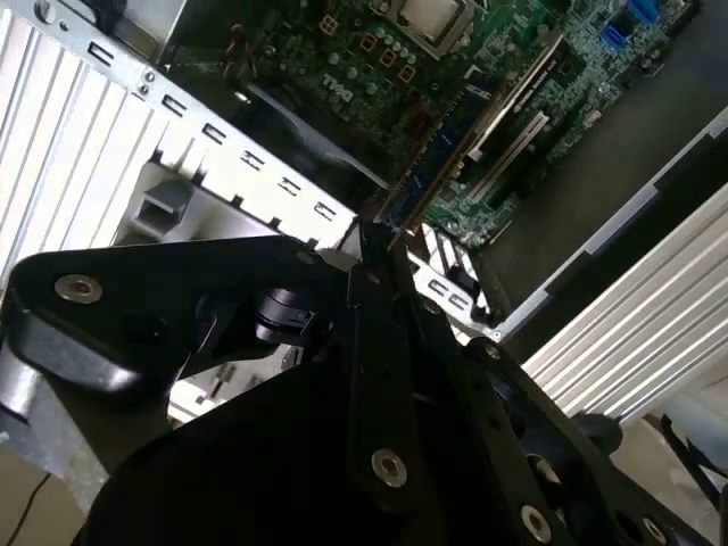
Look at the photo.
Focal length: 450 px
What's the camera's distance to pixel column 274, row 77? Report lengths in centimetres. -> I'd say 35.5 centimetres.
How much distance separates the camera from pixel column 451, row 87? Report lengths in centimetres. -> About 35.3 centimetres.
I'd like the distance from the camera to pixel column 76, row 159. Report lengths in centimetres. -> It's 40.2 centimetres away.
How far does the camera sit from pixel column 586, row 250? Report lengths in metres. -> Looks like 0.245 metres.
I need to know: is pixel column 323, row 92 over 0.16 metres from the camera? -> Yes
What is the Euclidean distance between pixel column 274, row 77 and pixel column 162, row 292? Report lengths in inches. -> Straight line: 12.6 inches.
